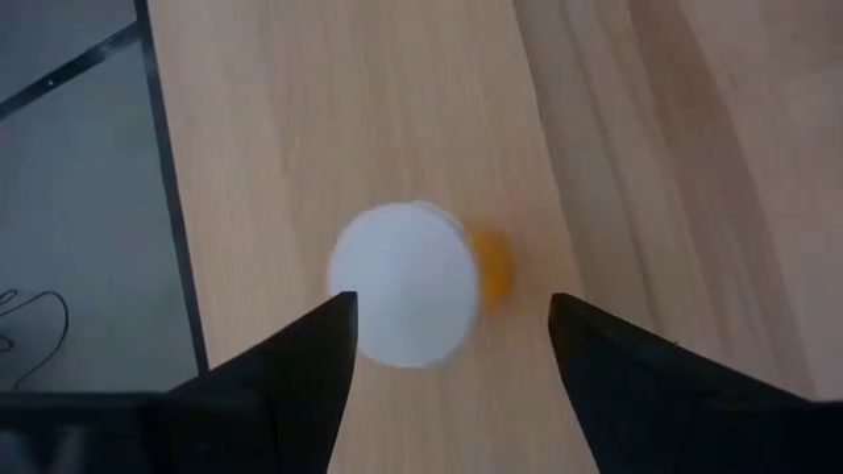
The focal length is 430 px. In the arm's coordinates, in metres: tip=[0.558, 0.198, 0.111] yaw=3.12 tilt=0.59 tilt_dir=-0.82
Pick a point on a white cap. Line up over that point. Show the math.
White cap: pixel (402, 258)
Where the gripper would land: (463, 315)
Error right in the image: about -0.015 m
Error up in the image: about 0.015 m
Image right, in the arm's axes = (cos(yaw), sin(yaw)) = (cos(3.12), sin(3.12)) = (-1.000, 0.022)
Image up, in the arm's axes = (-sin(yaw), cos(yaw)) = (-0.022, -1.000)
Move = error right * image right + error up * image up = -0.015 * (-1.000, 0.022) + 0.015 * (-0.022, -1.000) = (0.015, -0.015) m
New position = tip + move = (0.558, 0.198) + (0.015, -0.015) = (0.573, 0.183) m
Distance to move = sqrt(0.015^2 + (-0.015)^2) = 0.021 m
Lined up to begin with (within 0.02 m)? 0.021 >= 0.02, so no
